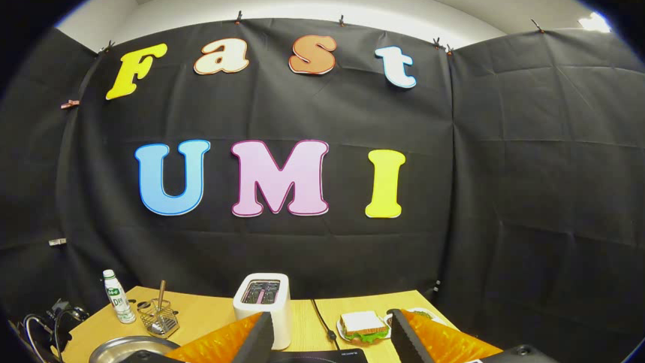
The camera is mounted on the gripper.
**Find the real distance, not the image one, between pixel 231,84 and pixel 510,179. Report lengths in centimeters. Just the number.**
124.7

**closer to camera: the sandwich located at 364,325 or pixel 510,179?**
sandwich located at 364,325

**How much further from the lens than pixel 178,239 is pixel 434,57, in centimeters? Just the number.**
26.4

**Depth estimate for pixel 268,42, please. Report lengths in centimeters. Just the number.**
94.1

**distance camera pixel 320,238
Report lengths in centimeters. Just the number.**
94.0

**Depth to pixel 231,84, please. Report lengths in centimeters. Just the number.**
90.8

